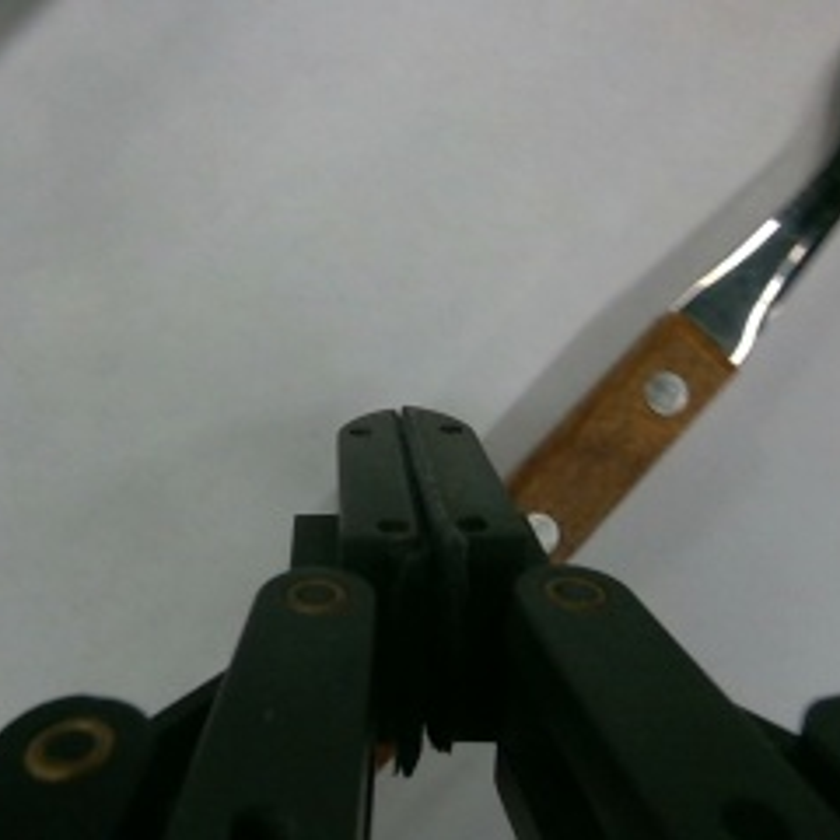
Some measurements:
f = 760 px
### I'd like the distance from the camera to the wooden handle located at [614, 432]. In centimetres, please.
11.3cm

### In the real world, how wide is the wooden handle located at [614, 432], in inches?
0.5in

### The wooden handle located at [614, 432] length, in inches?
1.4in

